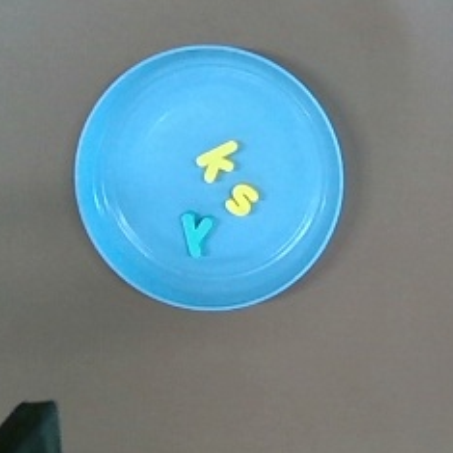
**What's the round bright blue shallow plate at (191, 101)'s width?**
Approx. 196 mm

